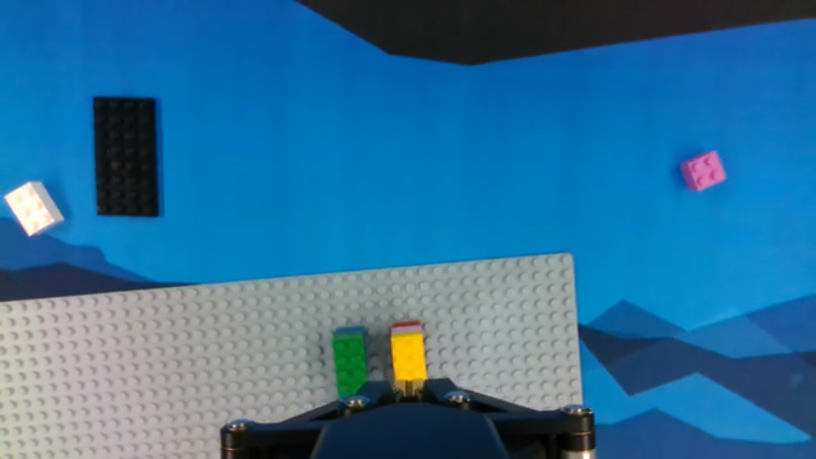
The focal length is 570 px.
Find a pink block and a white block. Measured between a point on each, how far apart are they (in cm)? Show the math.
Pink block: pixel (704, 172), depth ≈ 30.8 cm
White block: pixel (38, 214), depth ≈ 30.5 cm
Gap in the image plane ≈ 35.3 cm
Depth gap = 30.8 - 30.5 = 0.3 cm
Total distance = sqrt(gap in the image plane^2 + depth gap^2) = sqrt(35.3^2 + 0.3^2) = 35.3 cm
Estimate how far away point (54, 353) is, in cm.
32.4
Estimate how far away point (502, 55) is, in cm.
30.7
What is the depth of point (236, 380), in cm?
32.7
